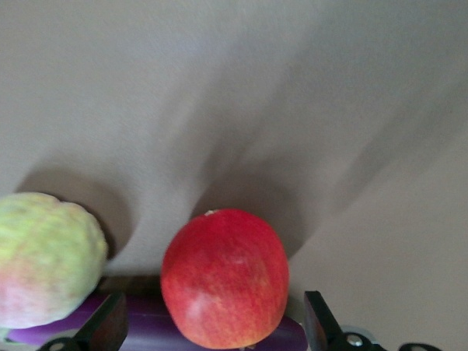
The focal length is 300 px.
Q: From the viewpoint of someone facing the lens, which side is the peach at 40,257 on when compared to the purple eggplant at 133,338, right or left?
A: Right
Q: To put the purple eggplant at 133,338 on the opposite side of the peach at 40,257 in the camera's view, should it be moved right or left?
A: Left
